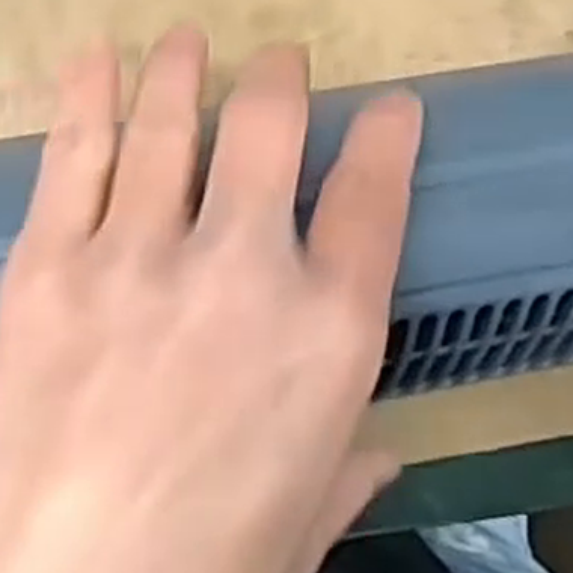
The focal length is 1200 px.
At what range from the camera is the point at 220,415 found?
21.8 cm

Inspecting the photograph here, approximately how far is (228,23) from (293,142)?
0.113 meters

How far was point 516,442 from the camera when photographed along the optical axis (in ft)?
1.260

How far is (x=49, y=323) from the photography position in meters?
0.226

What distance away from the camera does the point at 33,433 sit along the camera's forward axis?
0.217m

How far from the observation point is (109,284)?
0.735 ft

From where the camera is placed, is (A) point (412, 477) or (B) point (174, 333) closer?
(B) point (174, 333)

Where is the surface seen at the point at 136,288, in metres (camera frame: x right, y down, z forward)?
(-0.028, 0.000, 0.223)

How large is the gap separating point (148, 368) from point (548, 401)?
19.8cm

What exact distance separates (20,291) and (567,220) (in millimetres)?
139

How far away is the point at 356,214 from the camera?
0.250 metres

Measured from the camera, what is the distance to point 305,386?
22.3cm

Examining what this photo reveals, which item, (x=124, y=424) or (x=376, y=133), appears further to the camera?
(x=376, y=133)

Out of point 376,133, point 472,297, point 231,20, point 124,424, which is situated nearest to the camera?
point 124,424

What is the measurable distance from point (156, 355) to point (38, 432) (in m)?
0.025

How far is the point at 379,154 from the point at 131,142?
0.054m

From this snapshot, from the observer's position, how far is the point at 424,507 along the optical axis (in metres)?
0.385

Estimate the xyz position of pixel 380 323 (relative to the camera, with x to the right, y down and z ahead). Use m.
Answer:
(0.018, 0.007, 0.238)

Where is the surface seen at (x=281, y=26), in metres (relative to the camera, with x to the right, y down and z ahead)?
(-0.001, -0.079, 0.360)

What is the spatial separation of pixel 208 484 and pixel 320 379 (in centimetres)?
2.8

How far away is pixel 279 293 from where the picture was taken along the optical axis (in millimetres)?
227

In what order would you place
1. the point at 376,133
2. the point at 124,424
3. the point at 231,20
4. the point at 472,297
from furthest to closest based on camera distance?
the point at 231,20, the point at 472,297, the point at 376,133, the point at 124,424
